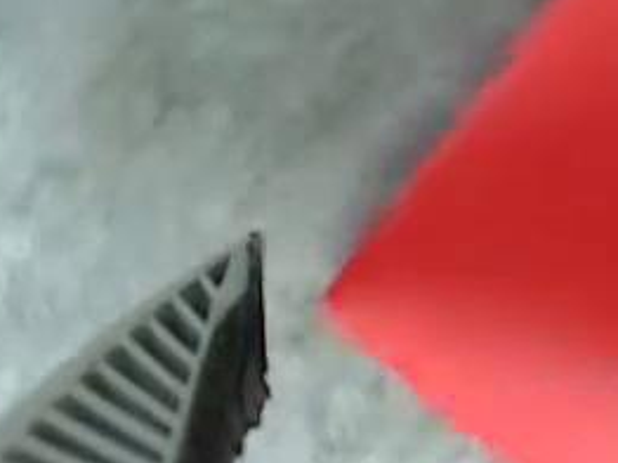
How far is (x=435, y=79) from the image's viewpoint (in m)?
0.12

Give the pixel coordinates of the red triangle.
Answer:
(616,157)

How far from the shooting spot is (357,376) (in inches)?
5.35

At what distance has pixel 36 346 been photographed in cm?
15.2

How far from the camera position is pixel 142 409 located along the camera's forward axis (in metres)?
0.10

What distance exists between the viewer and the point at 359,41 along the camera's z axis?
4.95 inches
